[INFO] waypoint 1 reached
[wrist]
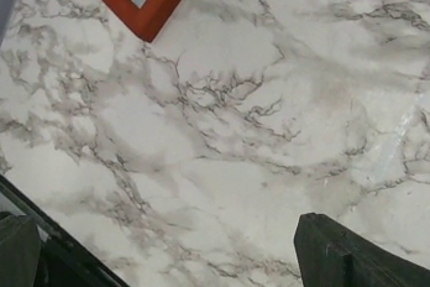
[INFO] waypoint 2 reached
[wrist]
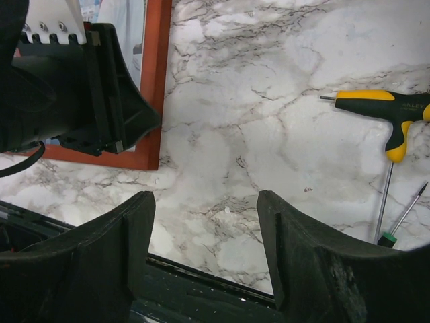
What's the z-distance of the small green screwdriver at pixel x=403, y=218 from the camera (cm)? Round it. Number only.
21

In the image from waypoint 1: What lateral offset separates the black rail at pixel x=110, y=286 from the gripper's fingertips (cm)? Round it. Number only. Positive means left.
7

